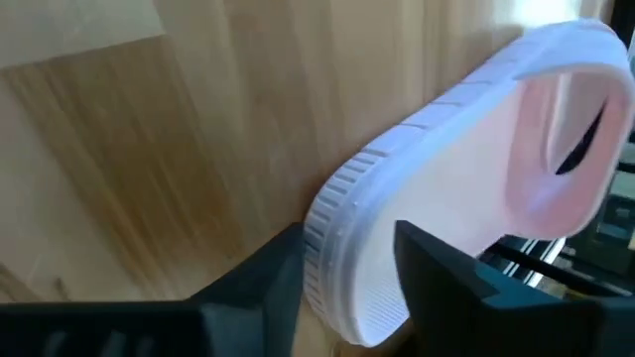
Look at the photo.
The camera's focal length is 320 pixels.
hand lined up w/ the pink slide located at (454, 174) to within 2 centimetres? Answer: Nope.
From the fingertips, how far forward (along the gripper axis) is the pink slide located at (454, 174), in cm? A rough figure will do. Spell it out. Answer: Six centimetres.
